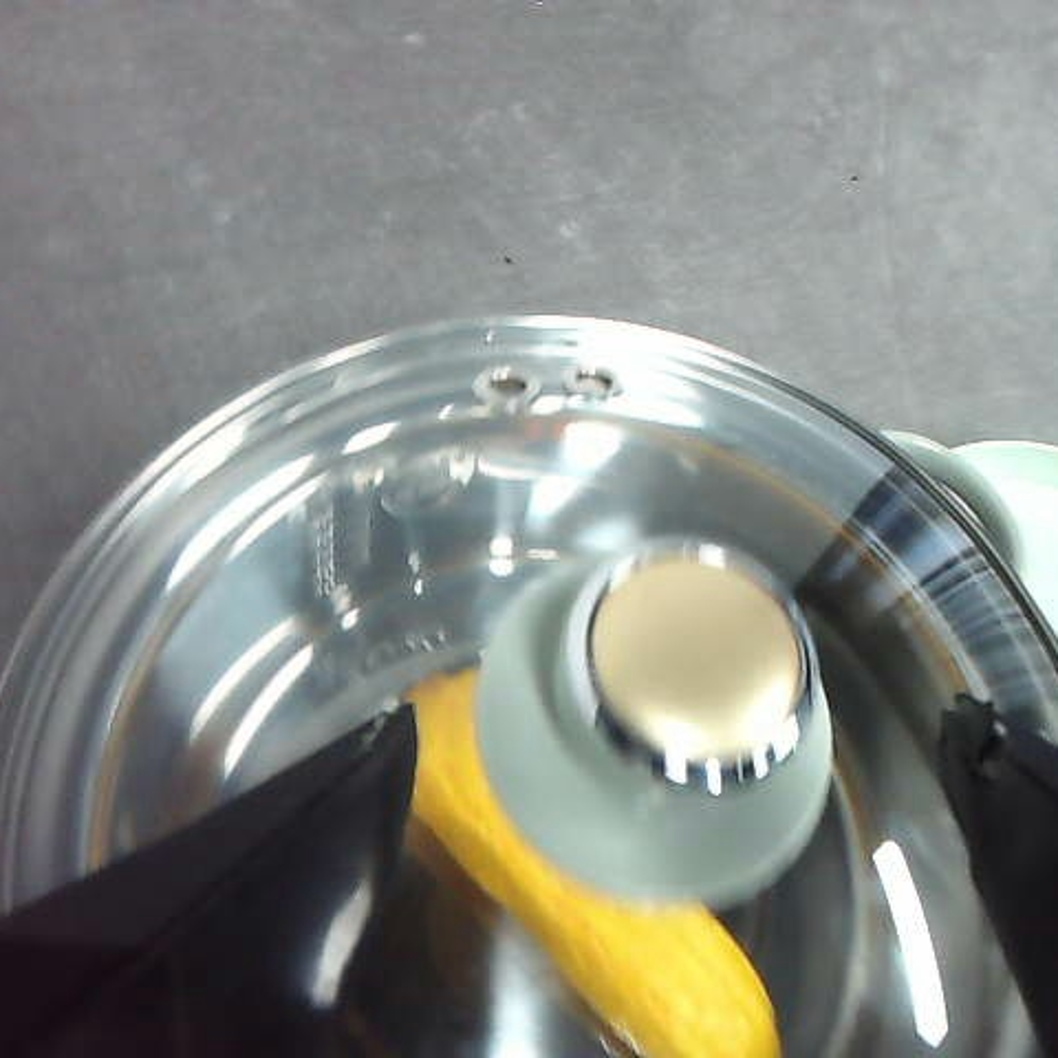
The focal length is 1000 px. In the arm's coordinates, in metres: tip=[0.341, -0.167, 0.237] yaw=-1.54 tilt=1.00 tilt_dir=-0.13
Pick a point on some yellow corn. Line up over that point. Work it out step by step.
Yellow corn: at (602, 929)
Where the gripper would land: (605, 868)
Gap right in the picture ~ 0.012 m
Gap up in the picture ~ 0.010 m (measured parallel to the ground, though from here the point appears below the landing spot)
Picture right, in the arm's axes = (cos(yaw), sin(yaw)) = (cos(-1.54), sin(-1.54)) = (0.031, -1.000)
Picture up, in the arm's axes = (-sin(yaw), cos(yaw)) = (1.000, 0.031)
Move = gap right * picture right + gap up * picture up = 0.012 * (0.031, -1.000) + 0.010 * (1.000, 0.031) = (0.010, -0.012) m
Goal = tip + move = (0.341, -0.167) + (0.010, -0.012) = (0.351, -0.179) m
Length of the move = sqrt(0.010**2 + (-0.012)**2) = 0.016 m
Lined up already (within 0.02 m)? 0.016 < 0.02, so yes
